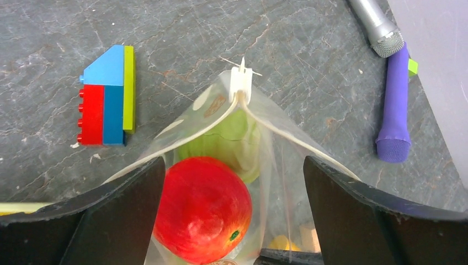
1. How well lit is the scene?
The scene is evenly and brightly lit, so the objects are easy to see.
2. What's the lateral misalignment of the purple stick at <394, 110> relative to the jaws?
Right 0.268 m.
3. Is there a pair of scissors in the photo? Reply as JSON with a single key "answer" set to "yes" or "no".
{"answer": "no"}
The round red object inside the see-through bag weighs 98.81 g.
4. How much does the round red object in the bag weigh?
98.81 g
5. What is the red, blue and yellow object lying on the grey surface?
It is a small group of toy building bricks joined together.
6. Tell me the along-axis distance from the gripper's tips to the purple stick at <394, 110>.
0.200 m.
